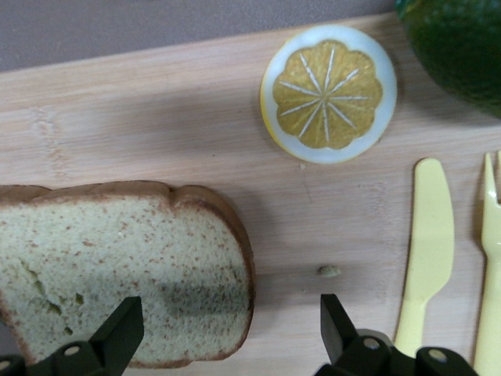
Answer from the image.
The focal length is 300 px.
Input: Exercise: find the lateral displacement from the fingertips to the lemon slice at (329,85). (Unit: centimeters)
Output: Roughly 4.4 centimeters to the right.
